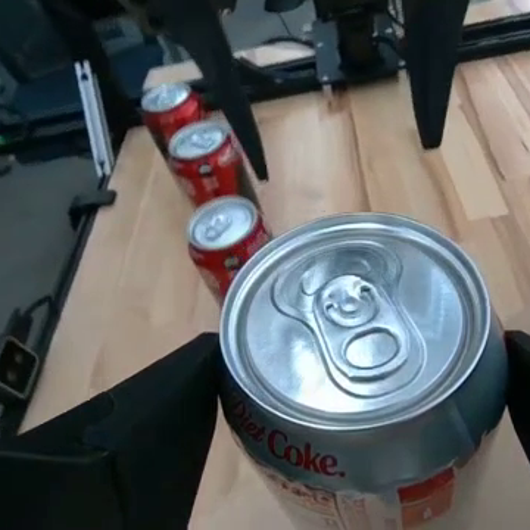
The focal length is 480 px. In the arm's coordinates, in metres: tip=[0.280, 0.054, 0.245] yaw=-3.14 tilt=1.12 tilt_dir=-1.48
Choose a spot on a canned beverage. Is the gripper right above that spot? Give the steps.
Canned beverage: pixel (362, 395)
Spot straight below the gripper: (366, 349)
Offset right in the image ≈ 0.000 m
Offset up in the image ≈ -0.021 m
Image right, in the arm's axes = (cos(yaw), sin(yaw)) = (cos(-3.14), sin(-3.14)) = (-1.000, -0.002)
Image up, in the arm's axes = (-sin(yaw), cos(yaw)) = (0.002, -1.000)
Move = offset right · image right + offset up · image up = 0.000 · (-1.000, -0.002) + (-0.021) · (0.002, -1.000) = (0.000, 0.021) m
Goal = tip + move = (0.280, 0.054) + (0.000, 0.021) = (0.280, 0.075) m
Distance to move = √(0.000² + 0.021²) = 0.021 m
Lined up (within 0.02 m)? 0.021 ≥ 0.02, so no
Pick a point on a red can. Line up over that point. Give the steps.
Red can: pixel (205, 161)
Spot straight below the gripper: (366, 349)
Offset right in the image ≈ -0.141 m
Offset up in the image ≈ 0.295 m
Image right, in the arm's axes = (cos(yaw), sin(yaw)) = (cos(-3.14), sin(-3.14)) = (-1.000, -0.002)
Image up, in the arm's axes = (-sin(yaw), cos(yaw)) = (0.002, -1.000)
Move = offset right · image right + offset up · image up = -0.141 · (-1.000, -0.002) + 0.295 · (0.002, -1.000) = (0.142, -0.295) m
Goal = tip + move = (0.280, 0.054) + (0.142, -0.295) = (0.422, -0.241) m
Distance to move = √(0.142² + (-0.295)²) = 0.327 m
Already lined up (within 0.02 m)? 0.327 ≥ 0.02, so no
